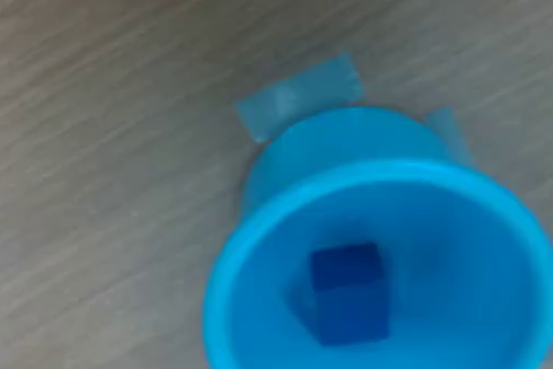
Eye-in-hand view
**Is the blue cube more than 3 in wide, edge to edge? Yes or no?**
No.

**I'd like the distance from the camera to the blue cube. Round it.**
The camera is separated from the blue cube by 10 in.

